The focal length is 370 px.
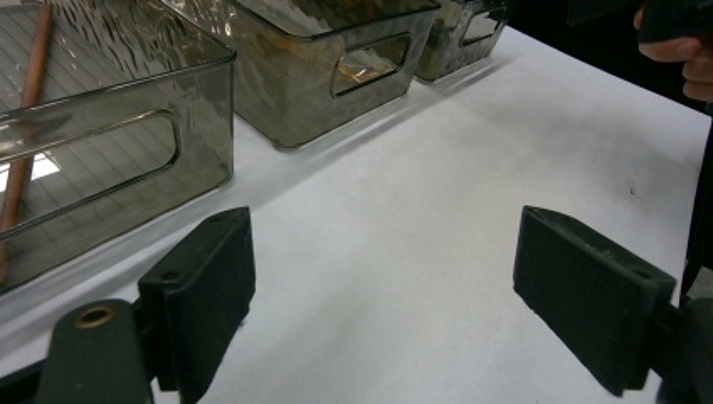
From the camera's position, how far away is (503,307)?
0.635ft

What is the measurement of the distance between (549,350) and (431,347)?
2.49 inches

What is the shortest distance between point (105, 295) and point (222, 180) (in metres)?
0.080

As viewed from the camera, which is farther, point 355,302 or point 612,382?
point 355,302

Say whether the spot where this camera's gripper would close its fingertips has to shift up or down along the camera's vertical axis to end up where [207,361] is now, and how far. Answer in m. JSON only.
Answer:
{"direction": "down", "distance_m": 0.025}

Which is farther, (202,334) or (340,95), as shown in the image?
(340,95)

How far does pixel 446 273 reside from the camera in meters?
0.201

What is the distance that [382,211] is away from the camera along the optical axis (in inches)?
8.78

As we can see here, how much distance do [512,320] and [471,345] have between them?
3.1cm

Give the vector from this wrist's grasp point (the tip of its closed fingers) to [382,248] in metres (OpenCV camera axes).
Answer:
(0.005, 0.018, 0.090)

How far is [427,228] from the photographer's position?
222 mm

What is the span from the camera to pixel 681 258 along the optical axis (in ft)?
0.836

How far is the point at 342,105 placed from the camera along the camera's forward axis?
0.827ft

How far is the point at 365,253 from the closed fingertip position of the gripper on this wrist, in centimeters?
8.7

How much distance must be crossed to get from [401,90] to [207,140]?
18.5 centimetres

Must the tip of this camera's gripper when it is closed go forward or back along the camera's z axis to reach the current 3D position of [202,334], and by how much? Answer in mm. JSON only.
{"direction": "back", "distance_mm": 43}

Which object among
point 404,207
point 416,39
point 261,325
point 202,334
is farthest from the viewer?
point 416,39

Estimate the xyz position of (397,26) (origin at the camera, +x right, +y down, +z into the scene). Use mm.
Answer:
(28, -119, 245)

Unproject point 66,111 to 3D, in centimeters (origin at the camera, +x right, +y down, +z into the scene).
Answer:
(-9.6, -3.0, 11.9)

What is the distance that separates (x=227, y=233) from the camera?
8.4 cm

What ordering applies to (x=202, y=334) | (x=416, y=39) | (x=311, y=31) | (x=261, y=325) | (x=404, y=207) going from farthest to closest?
(x=311, y=31) > (x=416, y=39) > (x=404, y=207) > (x=261, y=325) > (x=202, y=334)

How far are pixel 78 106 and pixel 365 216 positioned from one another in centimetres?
14.3

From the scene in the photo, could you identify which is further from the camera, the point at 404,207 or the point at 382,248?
the point at 404,207

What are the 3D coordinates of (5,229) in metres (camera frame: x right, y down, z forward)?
(-0.125, 0.010, 0.129)

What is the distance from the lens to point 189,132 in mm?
164

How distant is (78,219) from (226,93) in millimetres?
81

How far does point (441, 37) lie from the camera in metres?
0.319
